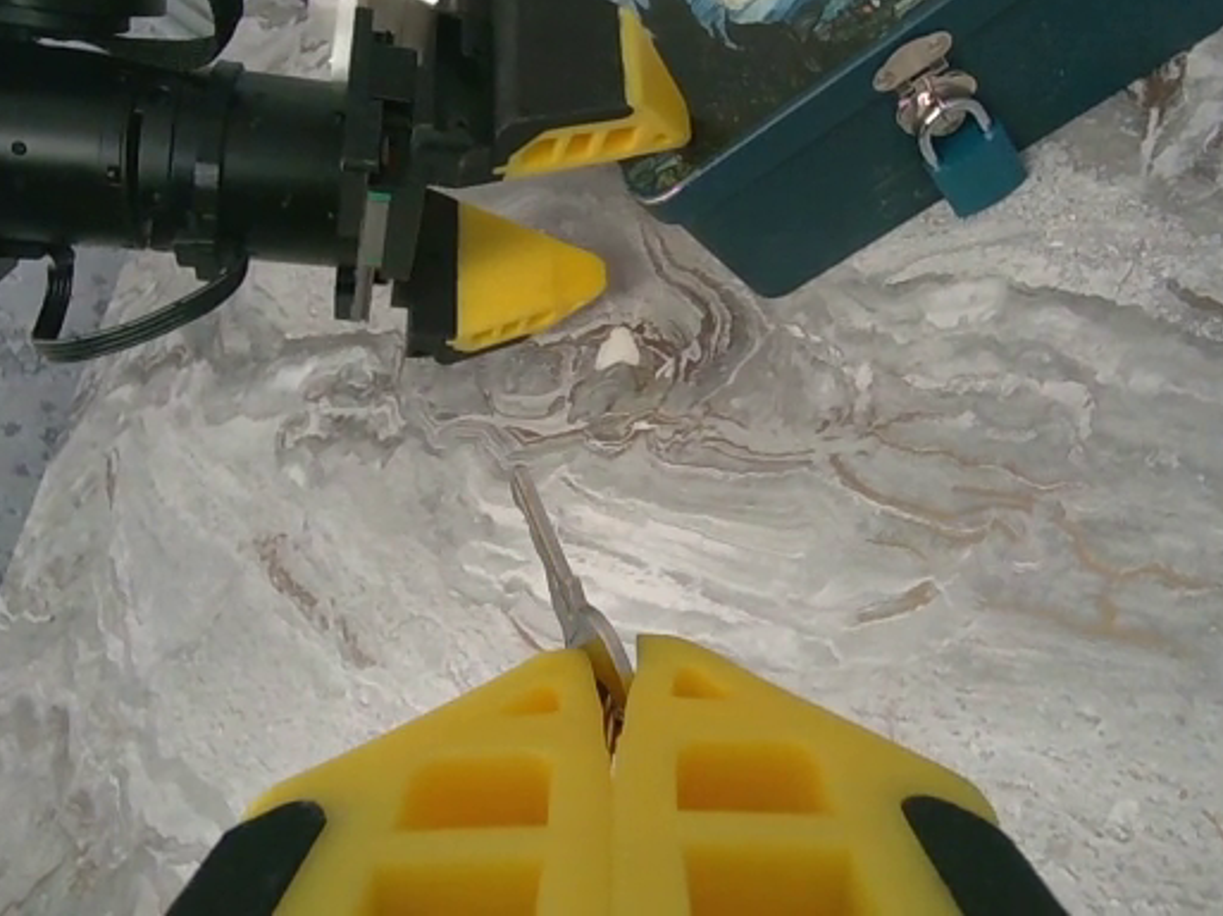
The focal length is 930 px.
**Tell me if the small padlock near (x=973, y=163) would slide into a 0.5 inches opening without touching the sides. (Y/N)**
N

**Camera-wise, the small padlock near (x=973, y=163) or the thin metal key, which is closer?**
thin metal key

